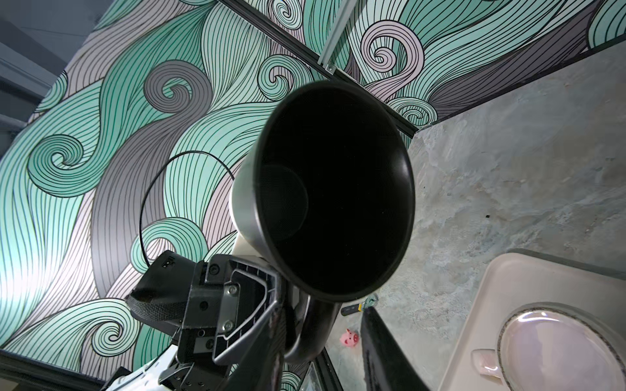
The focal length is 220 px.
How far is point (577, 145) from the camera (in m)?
0.314
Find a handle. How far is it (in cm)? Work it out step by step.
Location: (312, 333)
Edges: (301, 328), (327, 338)
Apparent size = √((327 - 301)² + (338 - 328)²) = 28 px
Physical size ≈ 1.3 cm
Depth = focal length · physical size / apparent size = 220 · 1.3 / 28 = 10.2 cm
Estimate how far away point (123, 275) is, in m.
0.572
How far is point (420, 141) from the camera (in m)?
0.696
